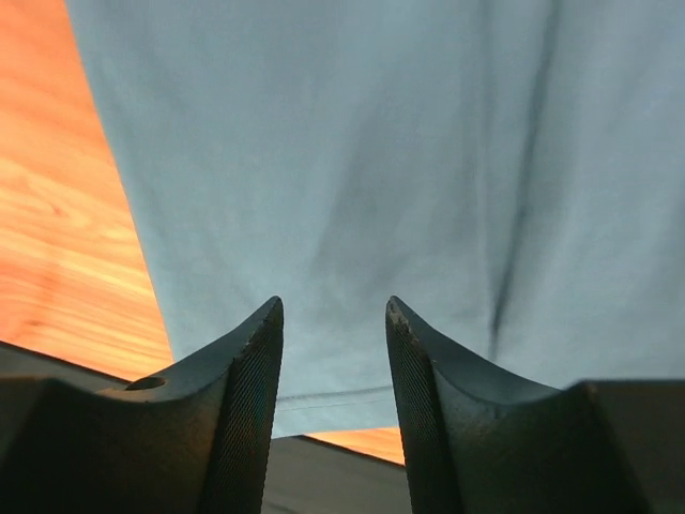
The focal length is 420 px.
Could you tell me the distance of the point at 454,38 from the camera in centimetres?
14.6

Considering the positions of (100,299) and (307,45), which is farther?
(100,299)

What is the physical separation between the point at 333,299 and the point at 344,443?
8.7 cm

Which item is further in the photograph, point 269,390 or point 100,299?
point 100,299

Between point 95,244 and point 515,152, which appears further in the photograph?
point 95,244

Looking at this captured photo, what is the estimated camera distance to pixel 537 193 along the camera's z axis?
0.541ft

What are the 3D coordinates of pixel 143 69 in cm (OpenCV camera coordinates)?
(-7.3, -7.0, 15.4)

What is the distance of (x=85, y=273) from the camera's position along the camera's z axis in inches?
7.43

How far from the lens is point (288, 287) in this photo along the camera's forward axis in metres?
0.186

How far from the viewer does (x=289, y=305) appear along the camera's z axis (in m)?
0.190

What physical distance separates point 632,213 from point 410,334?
122mm

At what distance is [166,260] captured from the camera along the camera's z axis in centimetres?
18.4

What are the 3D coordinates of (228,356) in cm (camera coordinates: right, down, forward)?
(-2.5, 2.3, 9.4)

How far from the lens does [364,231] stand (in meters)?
0.175

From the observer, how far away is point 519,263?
177mm

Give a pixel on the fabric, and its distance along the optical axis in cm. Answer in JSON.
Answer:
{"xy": [375, 140], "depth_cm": 16.0}

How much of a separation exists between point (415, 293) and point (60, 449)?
16.0 centimetres

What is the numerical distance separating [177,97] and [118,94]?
0.076 feet
